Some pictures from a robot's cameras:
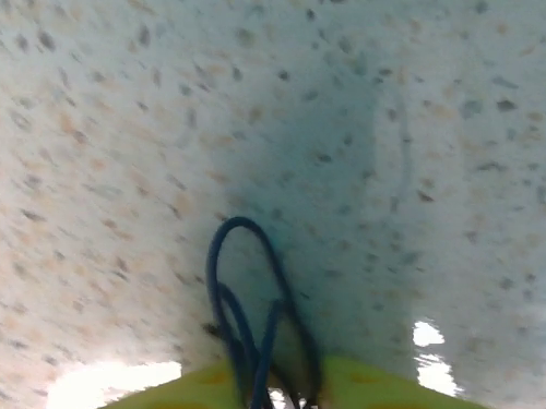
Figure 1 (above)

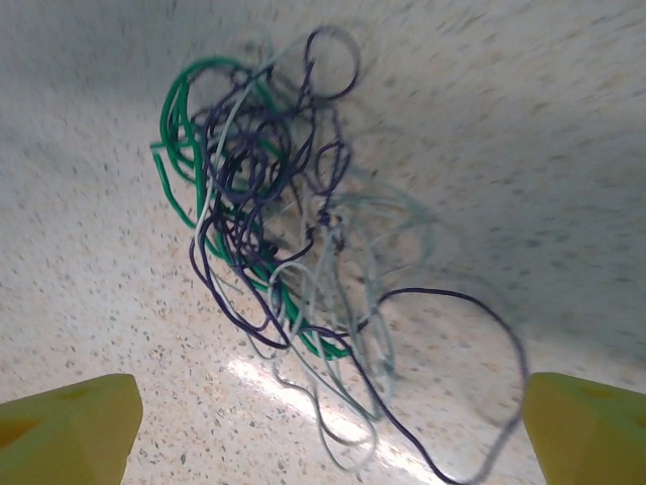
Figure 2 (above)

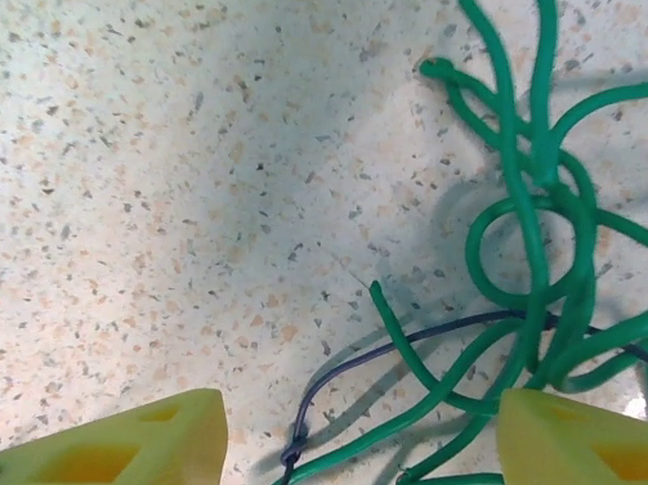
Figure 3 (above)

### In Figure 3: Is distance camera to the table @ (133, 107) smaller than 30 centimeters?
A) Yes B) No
A) Yes

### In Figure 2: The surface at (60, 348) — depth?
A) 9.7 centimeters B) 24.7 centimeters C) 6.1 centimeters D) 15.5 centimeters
B) 24.7 centimeters

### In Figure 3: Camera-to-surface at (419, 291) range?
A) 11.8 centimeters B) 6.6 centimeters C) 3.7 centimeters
A) 11.8 centimeters

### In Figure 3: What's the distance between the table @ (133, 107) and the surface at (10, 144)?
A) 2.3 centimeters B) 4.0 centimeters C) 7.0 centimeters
B) 4.0 centimeters

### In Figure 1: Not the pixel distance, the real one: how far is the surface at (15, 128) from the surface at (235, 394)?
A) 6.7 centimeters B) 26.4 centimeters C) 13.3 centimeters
A) 6.7 centimeters

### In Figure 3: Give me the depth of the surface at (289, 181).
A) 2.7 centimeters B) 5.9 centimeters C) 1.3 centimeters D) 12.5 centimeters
D) 12.5 centimeters

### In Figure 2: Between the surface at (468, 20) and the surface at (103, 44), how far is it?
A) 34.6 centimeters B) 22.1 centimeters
B) 22.1 centimeters

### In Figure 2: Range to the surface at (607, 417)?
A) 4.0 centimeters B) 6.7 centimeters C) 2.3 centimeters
B) 6.7 centimeters

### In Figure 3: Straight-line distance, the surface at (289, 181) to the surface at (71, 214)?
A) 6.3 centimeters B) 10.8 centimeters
A) 6.3 centimeters

